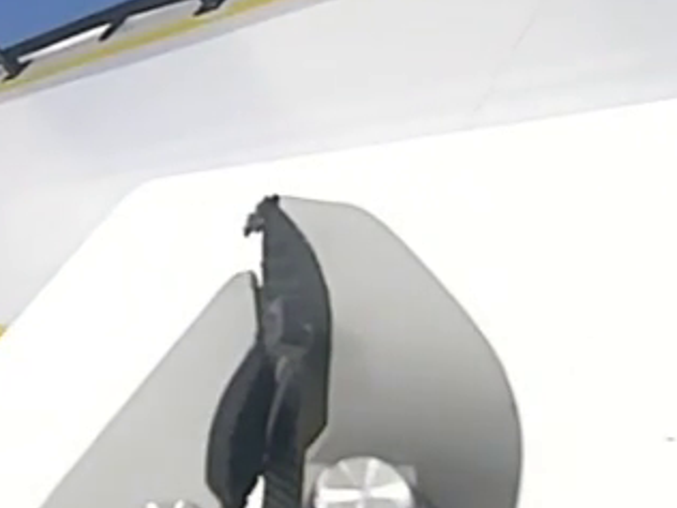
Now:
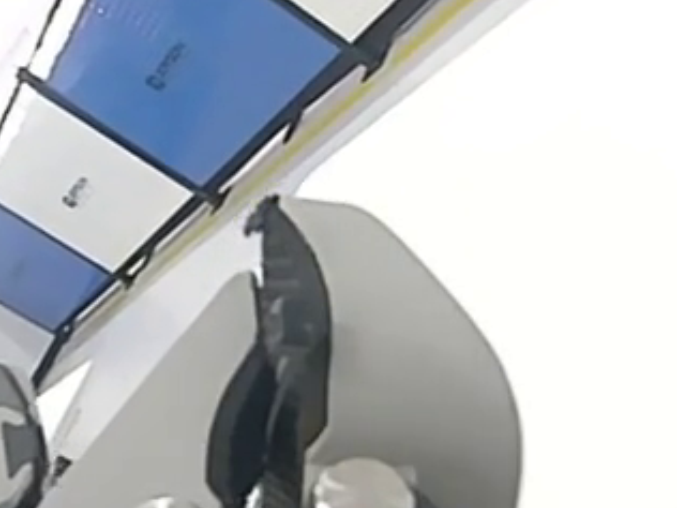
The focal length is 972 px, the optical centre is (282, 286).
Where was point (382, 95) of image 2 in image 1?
[214, 36]
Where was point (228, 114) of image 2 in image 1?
out of view
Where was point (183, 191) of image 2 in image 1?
out of view
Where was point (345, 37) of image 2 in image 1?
out of view
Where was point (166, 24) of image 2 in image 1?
out of view
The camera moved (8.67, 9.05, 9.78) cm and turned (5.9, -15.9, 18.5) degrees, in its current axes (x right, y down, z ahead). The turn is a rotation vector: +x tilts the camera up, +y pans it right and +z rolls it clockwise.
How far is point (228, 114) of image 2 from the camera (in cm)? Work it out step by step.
In image 1: out of view, so can't triangulate
Depth by eye ≈ 375.5 cm
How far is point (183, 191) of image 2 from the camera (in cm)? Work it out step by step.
In image 1: out of view, so can't triangulate
Depth by eye ≈ 423.2 cm
